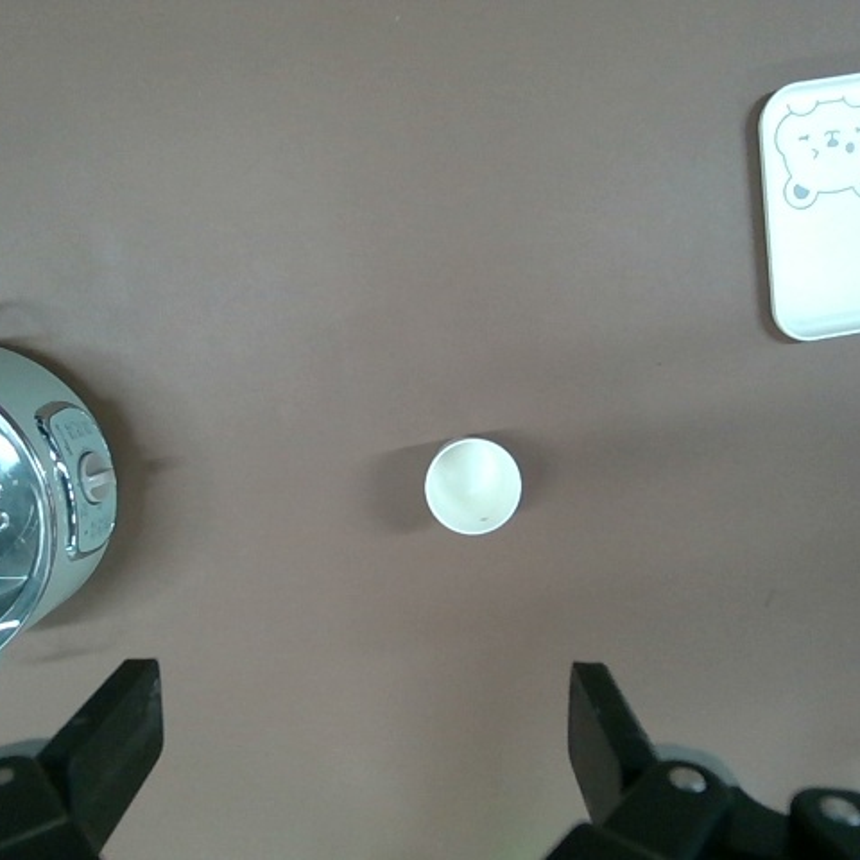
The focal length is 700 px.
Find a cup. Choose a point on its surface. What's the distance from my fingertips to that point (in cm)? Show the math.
Where the fingertips would meet: pixel (365, 700), depth: about 16.4 cm
Cup: pixel (472, 484), depth: about 60.8 cm
Forward = object depth - fingertip depth = 60.8 - 16.4 = 44.4 cm
Right of the fingertips: about 6.6 cm
Down from the fingertips: about -2.1 cm
Straight-line distance = sqrt(forward^2 + right^2 + down^2) = sqrt(44.4^2 + 6.6^2 + (-2.1)^2) = 44.9 cm
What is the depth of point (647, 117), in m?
0.597
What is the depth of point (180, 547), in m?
0.625
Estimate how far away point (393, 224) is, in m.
0.597
